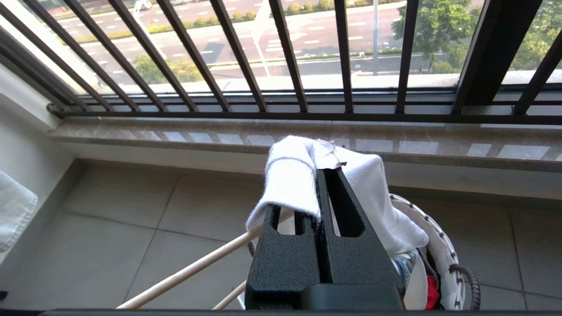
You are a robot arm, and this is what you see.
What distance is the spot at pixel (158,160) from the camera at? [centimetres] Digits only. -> 124.4
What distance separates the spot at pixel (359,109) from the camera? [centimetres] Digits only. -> 78.3
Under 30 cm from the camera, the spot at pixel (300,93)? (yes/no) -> no
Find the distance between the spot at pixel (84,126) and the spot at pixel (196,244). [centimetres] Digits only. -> 72.6
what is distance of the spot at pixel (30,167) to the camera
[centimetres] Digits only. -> 127.9
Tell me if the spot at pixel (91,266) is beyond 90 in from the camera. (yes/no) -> no
